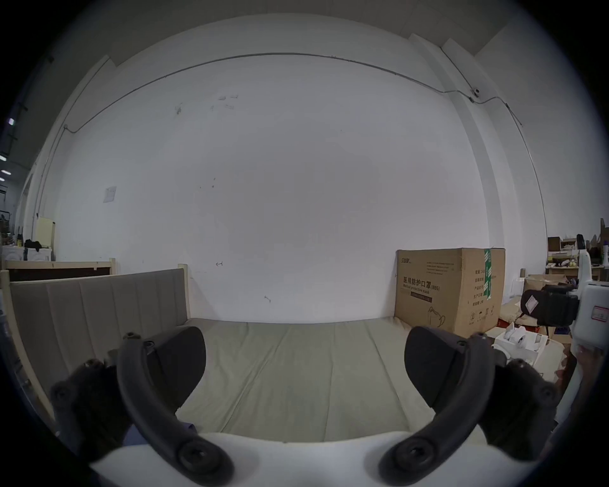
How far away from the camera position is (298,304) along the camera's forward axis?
115.6 cm

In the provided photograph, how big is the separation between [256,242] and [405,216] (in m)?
1.125

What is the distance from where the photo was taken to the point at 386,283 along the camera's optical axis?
121.9 centimetres

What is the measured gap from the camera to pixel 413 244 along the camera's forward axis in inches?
49.33

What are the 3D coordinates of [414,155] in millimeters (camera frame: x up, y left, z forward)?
(801, -981, 1300)

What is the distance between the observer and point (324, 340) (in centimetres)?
86.2

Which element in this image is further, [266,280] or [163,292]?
[266,280]

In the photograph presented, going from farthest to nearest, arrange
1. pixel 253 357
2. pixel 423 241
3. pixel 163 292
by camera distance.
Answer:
pixel 423 241 → pixel 163 292 → pixel 253 357

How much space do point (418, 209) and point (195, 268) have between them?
1.764 m

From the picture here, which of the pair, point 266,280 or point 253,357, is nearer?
point 253,357

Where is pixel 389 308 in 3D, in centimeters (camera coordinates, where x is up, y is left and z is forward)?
(-48.0, -63.9, 121.0)

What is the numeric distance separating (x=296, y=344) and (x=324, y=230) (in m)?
0.732

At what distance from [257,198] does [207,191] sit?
384 millimetres

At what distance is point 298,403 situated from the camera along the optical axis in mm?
407

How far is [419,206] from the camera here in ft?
4.180

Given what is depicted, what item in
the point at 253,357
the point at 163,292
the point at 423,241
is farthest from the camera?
the point at 423,241

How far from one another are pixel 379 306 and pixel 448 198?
1.202 meters

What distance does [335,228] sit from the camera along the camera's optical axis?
120.5 centimetres

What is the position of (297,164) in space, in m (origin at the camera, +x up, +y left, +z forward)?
(0.573, 0.053, 1.204)

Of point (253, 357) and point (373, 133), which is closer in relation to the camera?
point (253, 357)

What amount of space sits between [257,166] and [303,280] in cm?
86.1

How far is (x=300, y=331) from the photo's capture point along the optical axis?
996 mm

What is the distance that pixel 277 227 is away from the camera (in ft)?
3.841
